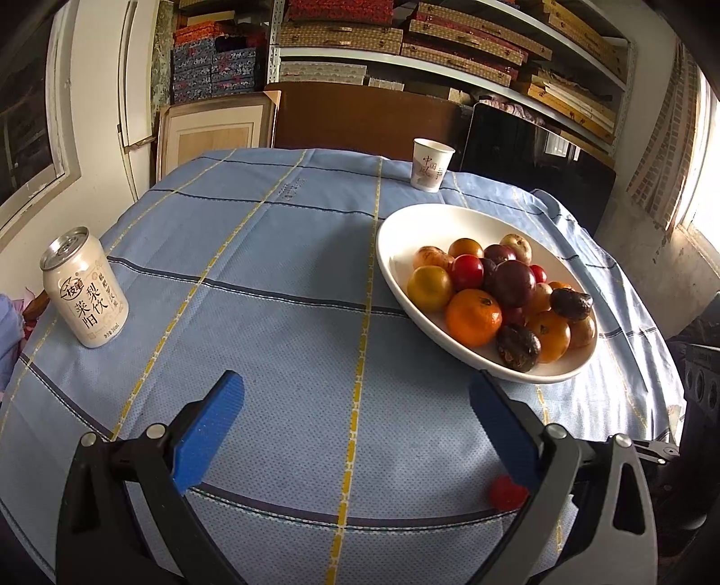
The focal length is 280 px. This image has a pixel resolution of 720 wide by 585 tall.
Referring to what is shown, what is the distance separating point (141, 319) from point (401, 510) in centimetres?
24.7

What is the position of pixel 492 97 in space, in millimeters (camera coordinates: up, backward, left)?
(971, -971, -663)

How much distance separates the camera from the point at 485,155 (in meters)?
1.025

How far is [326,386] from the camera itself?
179 mm

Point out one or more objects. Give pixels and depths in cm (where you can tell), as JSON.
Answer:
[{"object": "paper cup", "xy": [431, 164], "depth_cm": 41.1}, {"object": "small red fruit", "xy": [507, 493], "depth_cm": 11.5}, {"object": "drink can", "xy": [86, 292]}]

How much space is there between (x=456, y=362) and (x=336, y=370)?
3.69 inches

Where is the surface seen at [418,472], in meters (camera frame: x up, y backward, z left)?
(-0.108, -0.142, -0.038)

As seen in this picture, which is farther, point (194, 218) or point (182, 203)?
point (182, 203)

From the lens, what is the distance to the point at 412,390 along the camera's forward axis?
18.3 cm

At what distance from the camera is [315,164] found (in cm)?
47.6

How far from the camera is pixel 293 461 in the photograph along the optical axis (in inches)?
5.48

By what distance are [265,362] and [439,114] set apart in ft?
4.130

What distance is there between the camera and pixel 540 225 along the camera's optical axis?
44.4cm

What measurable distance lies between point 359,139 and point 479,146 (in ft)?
1.771

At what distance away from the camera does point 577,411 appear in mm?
174

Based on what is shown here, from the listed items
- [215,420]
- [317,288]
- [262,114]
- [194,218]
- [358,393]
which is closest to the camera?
[215,420]

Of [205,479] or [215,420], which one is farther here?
[205,479]

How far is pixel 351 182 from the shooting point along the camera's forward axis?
43.3 cm
